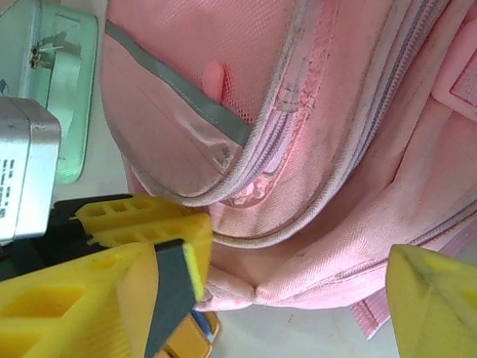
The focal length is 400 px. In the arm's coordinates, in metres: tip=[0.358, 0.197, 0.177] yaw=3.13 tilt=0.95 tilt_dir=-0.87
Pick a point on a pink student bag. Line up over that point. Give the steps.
Pink student bag: at (228, 28)
Spot straight below the gripper: (434, 235)
Error right in the picture ≈ -0.065 m
Error up in the picture ≈ 0.091 m
Picture right, in the arm's axes = (cos(yaw), sin(yaw)) = (cos(3.13), sin(3.13)) = (-1.000, 0.012)
Picture up, in the arm's axes = (-sin(yaw), cos(yaw)) = (-0.012, -1.000)
Move = error right × picture right + error up × picture up = -0.065 × (-1.000, 0.012) + 0.091 × (-0.012, -1.000) = (0.064, -0.092) m
Target = tip + move = (0.358, 0.197) + (0.064, -0.092) = (0.422, 0.105) m
Length of the move = √(0.064² + (-0.092)²) = 0.112 m
Already lined up (within 0.02 m)? 0.112 ≥ 0.02, so no
